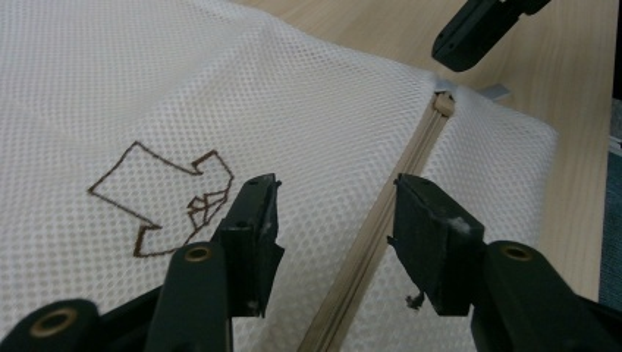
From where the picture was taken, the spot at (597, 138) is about 8in away.
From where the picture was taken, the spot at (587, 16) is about 11in away.
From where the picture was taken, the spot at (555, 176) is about 7in away.
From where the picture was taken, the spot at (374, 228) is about 6in away.
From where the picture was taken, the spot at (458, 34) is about 7in away.
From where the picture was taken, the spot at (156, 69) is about 8in away.
